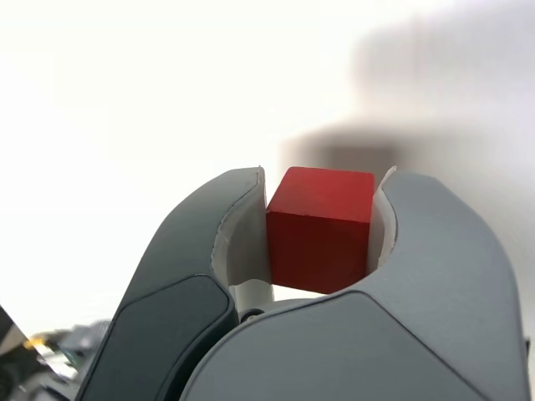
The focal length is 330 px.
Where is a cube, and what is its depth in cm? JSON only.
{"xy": [322, 230], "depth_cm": 11.3}
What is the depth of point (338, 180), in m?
0.134
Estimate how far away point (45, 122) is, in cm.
25.7
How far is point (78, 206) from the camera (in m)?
0.295
